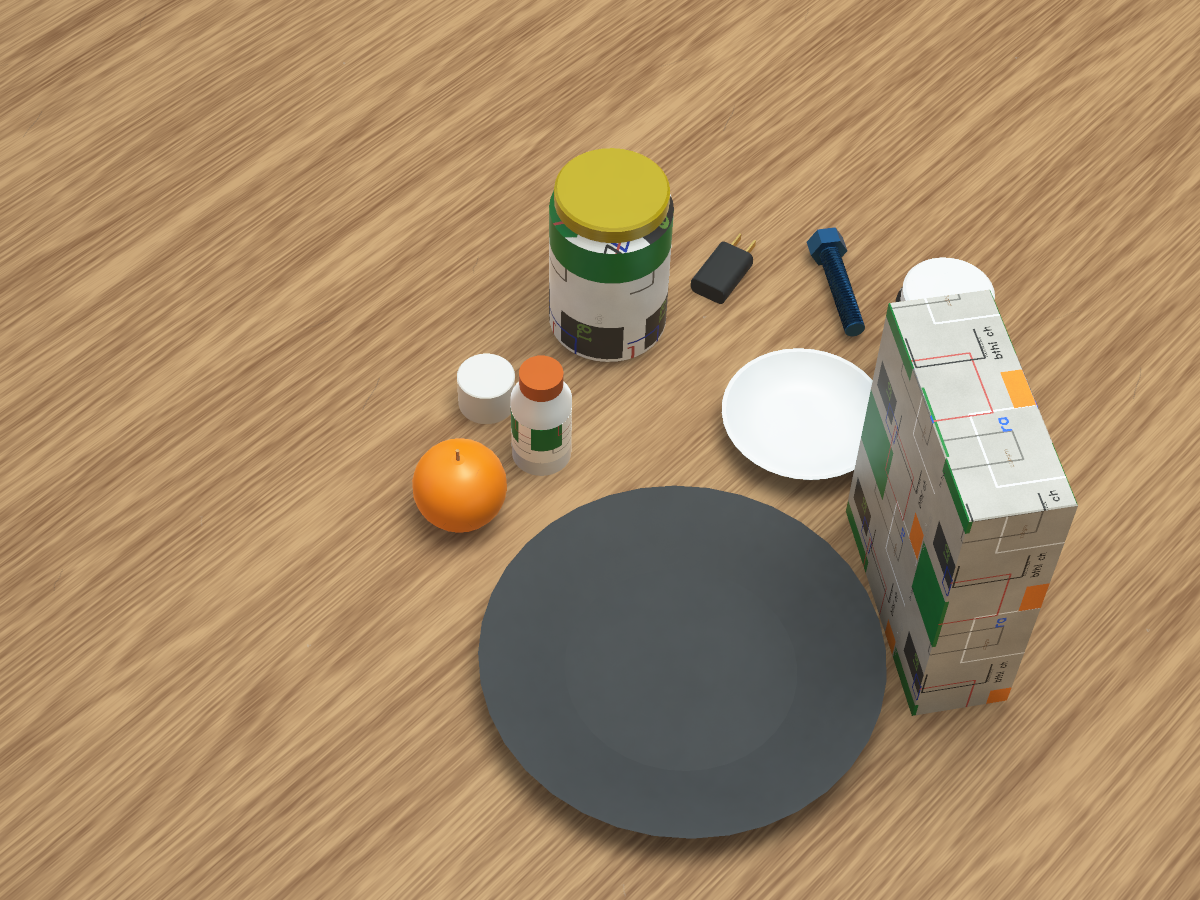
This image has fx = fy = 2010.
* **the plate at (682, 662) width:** 0.3m.
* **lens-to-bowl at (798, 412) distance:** 1.4m.
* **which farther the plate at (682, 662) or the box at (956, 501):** The plate.
